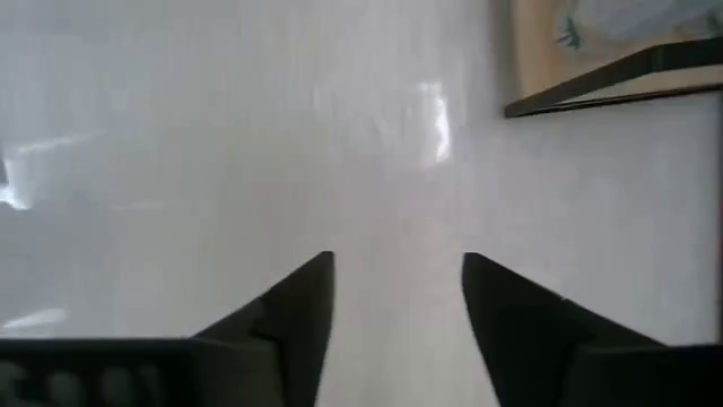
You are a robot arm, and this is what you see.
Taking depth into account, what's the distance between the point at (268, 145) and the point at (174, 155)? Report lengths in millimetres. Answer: about 92 mm
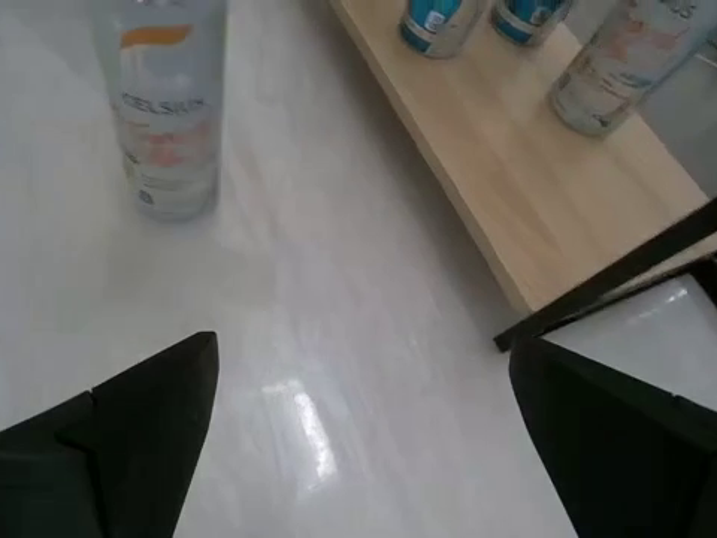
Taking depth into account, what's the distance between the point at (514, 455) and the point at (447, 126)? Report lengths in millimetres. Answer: about 215 mm
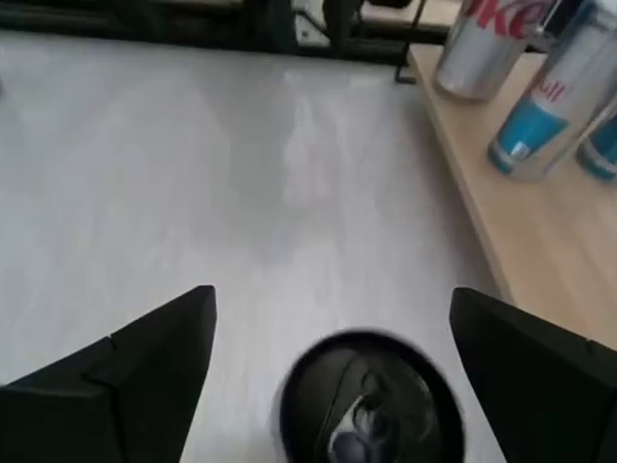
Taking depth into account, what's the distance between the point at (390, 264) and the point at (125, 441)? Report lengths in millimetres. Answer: about 299 mm
